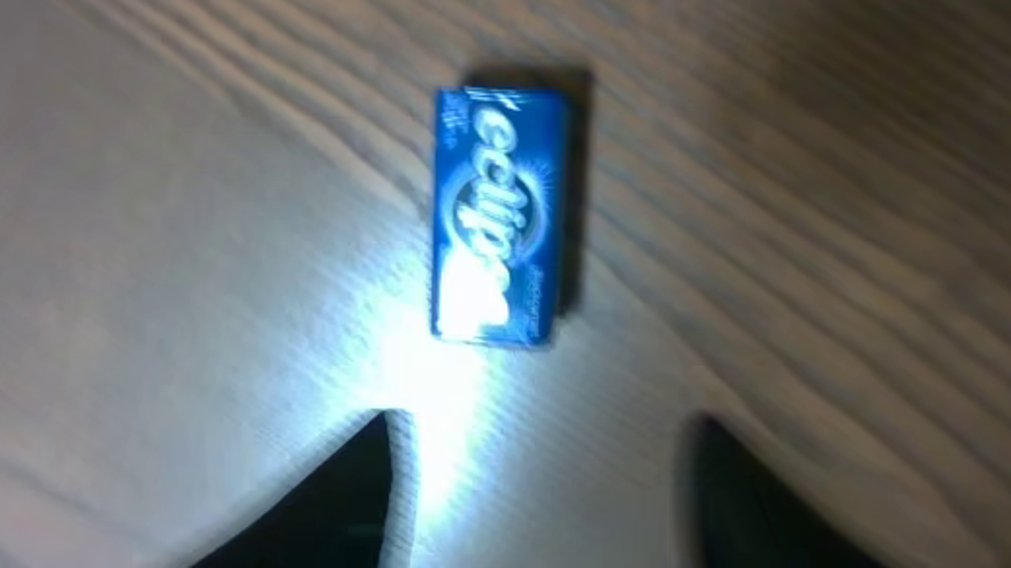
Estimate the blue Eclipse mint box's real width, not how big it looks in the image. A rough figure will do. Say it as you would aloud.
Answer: Thirty-nine millimetres.
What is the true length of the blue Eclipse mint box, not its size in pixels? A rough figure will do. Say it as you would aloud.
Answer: Seventy-six millimetres.
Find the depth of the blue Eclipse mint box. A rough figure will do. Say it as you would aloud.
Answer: One hundred eighty-three millimetres.
